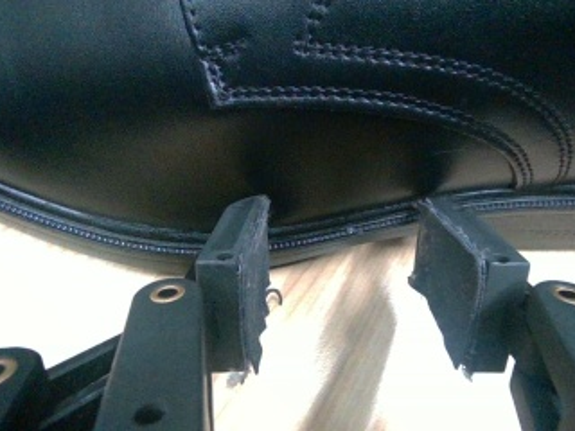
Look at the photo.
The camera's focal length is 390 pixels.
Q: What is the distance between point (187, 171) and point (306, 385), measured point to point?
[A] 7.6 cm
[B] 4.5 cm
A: A
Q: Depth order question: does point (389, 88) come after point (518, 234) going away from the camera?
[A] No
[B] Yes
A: A
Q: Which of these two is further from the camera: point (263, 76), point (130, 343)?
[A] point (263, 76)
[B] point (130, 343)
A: A
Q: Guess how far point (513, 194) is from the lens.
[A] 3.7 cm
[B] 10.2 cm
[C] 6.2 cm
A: B
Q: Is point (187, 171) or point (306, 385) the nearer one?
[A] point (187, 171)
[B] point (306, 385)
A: A
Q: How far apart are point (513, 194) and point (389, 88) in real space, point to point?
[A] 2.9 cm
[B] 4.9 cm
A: B
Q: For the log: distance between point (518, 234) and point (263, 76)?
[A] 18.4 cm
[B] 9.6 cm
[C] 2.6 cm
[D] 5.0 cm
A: B
